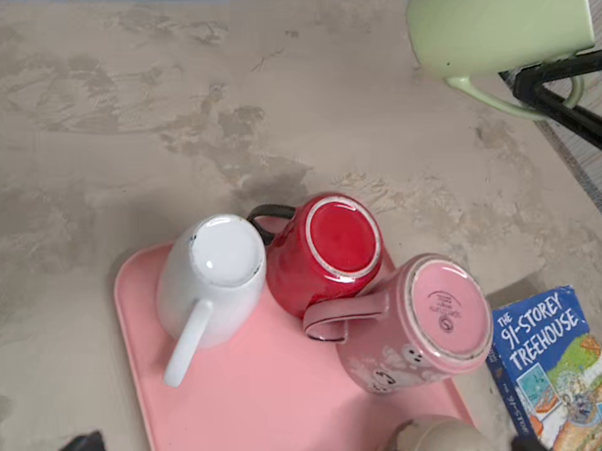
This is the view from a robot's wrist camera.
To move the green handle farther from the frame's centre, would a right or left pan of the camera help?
left
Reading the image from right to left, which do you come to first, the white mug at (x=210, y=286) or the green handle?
the green handle
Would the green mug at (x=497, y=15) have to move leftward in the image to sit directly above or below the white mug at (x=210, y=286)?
yes
